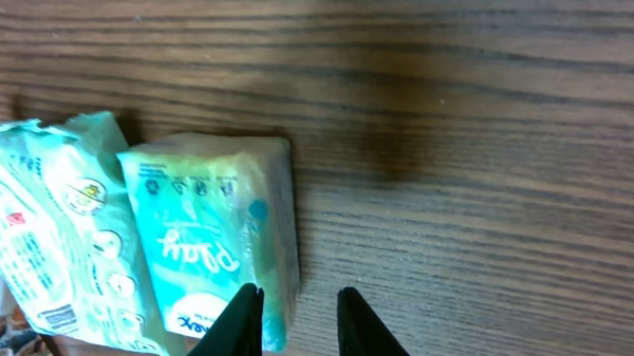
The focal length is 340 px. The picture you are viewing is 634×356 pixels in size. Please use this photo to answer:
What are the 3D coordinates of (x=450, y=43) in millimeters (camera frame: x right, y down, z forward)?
(38, -39, 99)

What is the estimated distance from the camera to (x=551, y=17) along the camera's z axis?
9.2 cm

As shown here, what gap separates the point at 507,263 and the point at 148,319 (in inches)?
5.40

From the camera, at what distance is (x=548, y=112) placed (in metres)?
0.10

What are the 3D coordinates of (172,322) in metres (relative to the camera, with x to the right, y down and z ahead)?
(-0.055, 0.055, 0.128)

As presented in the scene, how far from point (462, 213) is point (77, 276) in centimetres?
14.7

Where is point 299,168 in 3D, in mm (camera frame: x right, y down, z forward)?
(-6, -3, 123)

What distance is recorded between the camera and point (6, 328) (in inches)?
6.89

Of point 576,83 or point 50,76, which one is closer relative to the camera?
point 576,83

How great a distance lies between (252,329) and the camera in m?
0.08

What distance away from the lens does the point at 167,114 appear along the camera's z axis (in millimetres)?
126

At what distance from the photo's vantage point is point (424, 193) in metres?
0.12

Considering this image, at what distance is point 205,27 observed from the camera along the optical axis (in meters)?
0.11

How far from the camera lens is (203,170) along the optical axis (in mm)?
99

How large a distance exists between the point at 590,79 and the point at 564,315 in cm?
8.1

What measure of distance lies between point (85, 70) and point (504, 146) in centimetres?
15.0

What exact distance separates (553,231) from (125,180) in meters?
0.14

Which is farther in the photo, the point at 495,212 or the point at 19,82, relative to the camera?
the point at 19,82

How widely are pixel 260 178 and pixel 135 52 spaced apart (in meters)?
0.07

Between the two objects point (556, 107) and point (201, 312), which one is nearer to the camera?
point (556, 107)

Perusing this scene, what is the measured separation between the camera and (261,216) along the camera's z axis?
0.340 feet
